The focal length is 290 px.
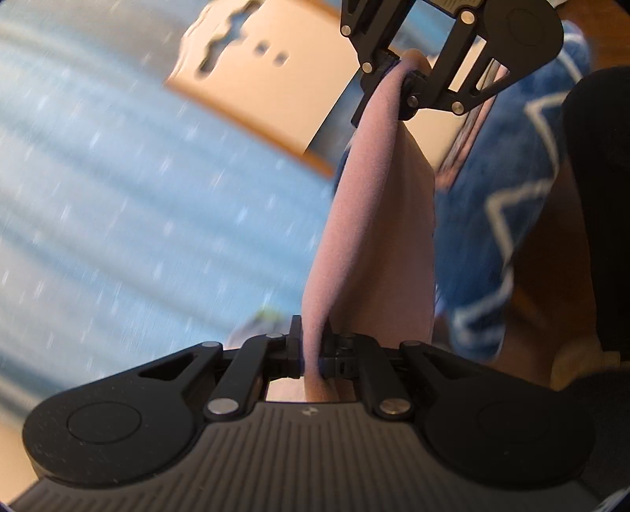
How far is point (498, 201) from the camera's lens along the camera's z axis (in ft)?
0.932

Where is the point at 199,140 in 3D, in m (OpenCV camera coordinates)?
(-0.235, -0.238, 0.561)

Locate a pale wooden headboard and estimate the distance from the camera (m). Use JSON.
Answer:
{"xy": [251, 79], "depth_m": 0.550}

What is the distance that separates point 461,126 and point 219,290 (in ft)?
1.881

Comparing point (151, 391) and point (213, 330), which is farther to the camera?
point (213, 330)

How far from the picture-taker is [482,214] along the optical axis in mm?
300

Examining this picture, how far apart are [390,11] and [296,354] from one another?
0.160m

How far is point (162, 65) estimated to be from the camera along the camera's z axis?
474mm

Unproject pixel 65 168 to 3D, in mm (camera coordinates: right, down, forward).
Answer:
(-547, -187, 463)

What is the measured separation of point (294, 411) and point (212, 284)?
60.7cm

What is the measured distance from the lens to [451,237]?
0.340m

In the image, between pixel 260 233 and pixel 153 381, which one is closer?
pixel 153 381

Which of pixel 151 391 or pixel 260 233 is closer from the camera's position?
pixel 151 391

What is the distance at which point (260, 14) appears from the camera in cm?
48.4

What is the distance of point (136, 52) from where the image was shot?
0.448 metres

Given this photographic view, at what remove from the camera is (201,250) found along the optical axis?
0.602 m

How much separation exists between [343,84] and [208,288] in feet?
1.820

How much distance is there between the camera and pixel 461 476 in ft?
0.111
